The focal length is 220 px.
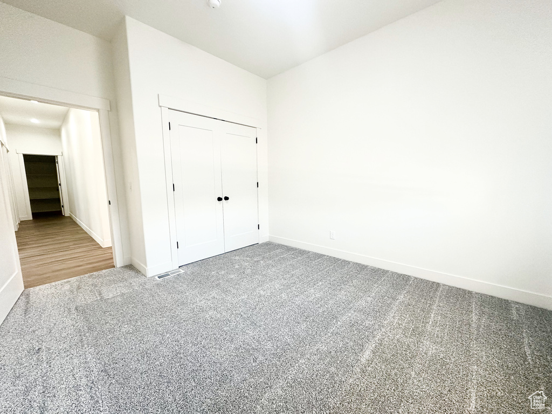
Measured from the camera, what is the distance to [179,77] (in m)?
2.80

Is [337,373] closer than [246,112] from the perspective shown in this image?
Yes

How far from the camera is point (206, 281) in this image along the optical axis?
2.59 m

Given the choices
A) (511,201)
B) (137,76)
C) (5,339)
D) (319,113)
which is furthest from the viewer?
(319,113)

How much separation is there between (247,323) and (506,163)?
2.81 metres

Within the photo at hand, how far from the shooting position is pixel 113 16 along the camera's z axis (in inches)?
91.7

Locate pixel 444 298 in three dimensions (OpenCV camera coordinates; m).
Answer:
(1.70, 0.92, 2.17)

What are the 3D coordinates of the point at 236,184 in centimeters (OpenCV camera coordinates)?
(-66, -39, 363)

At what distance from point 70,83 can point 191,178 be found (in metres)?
1.66

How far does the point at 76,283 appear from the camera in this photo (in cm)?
257

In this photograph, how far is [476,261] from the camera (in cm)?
227

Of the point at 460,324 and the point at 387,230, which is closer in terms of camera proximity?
the point at 460,324

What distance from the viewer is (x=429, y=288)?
2.37m

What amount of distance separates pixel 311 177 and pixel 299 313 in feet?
6.94

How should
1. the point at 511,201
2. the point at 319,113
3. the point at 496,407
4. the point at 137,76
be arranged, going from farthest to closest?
the point at 319,113
the point at 137,76
the point at 511,201
the point at 496,407

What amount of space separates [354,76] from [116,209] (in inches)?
146

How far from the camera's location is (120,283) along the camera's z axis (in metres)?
2.54

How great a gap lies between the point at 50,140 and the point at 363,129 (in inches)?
353

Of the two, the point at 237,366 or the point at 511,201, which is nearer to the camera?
the point at 237,366

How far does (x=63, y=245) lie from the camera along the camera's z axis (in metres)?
4.13

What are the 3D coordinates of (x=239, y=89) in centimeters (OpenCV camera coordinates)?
(-60, -191, 351)

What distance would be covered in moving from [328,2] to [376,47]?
0.84 meters

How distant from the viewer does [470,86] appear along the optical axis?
2.14 m
